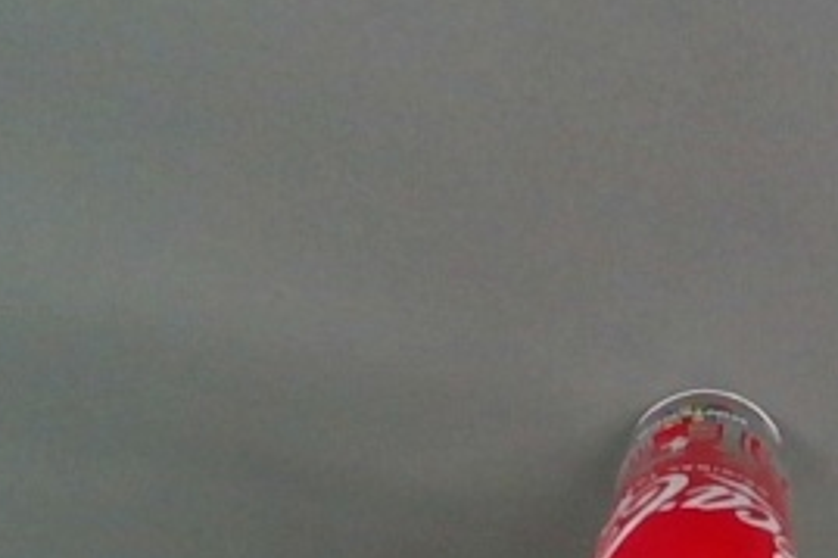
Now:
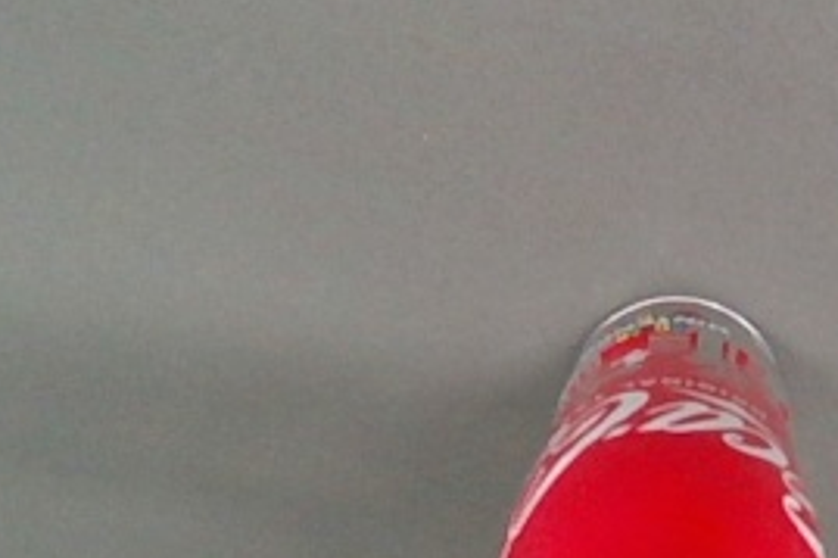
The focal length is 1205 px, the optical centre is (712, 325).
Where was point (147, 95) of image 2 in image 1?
[329, 221]
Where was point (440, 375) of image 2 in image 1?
[539, 437]
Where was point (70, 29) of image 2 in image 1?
[273, 171]
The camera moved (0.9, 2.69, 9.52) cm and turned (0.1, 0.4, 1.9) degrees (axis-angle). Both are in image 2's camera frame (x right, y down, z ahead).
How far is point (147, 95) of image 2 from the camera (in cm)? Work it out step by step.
Same point in image 1: (329, 221)
Lens distortion: small
Without the rotation = (329, 221) rotated by (-0.1, -0.4, -1.9) degrees = (317, 236)
Disparity in x = 317 - 147 = 170 px
Pixels from centre = 317 - 712 = -395 px
Depth = (focal length × move right - pixels from centre × move ahead) / disparity = (1205 × 0.9 - (-395) × 9.52) / 170 = (1084.5 - (-3760.4)) / 170 = 4844.9 / 170 = 28.5 cm
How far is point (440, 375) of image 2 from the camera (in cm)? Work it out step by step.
Same point in image 1: (539, 437)
Lens distortion: small
Without the rotation = (539, 437) rotated by (-0.1, -0.4, -1.9) degrees = (534, 445)
Disparity in x = 534 - 440 = 94 px
Pixels from centre = 534 - 712 = -178 px
Depth = (focal length × move right - pixels from centre × move ahead) / disparity = (1205 × 0.9 - (-178) × 9.52) / 94 = (1084.5 - (-1694.56)) / 94 = 2779.06 / 94 = 29.6 cm
